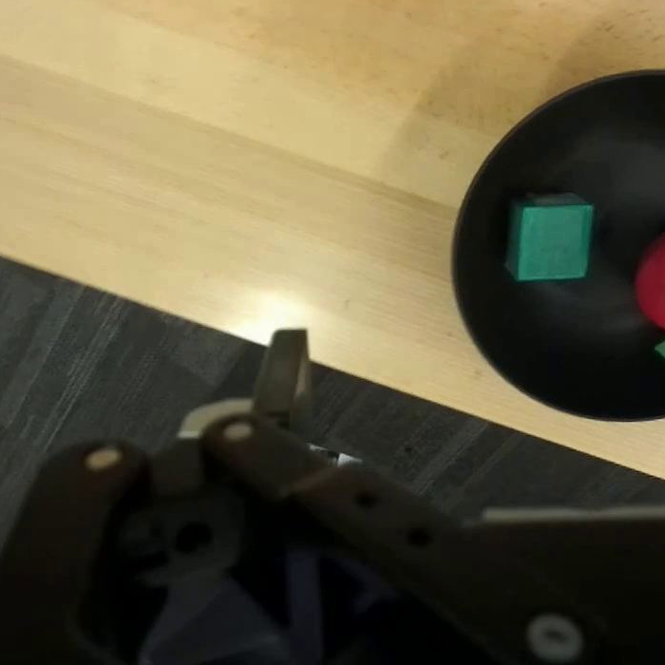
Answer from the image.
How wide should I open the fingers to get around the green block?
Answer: Close to 1.7 inches.
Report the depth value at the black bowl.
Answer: Looks like 13.7 inches.
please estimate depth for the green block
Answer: Approximately 14.4 inches.
